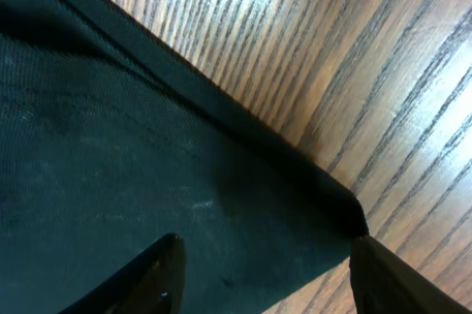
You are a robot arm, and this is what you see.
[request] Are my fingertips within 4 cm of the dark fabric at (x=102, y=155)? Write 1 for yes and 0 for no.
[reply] 0
